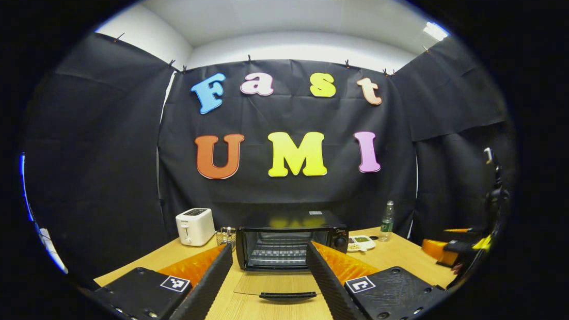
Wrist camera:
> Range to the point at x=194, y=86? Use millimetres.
917 millimetres
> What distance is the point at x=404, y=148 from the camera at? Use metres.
0.85 metres
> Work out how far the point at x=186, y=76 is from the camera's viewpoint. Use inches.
36 inches
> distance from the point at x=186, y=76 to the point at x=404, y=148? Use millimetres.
1602 millimetres
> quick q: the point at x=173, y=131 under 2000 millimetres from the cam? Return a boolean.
true
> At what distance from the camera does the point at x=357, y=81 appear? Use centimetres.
97 centimetres
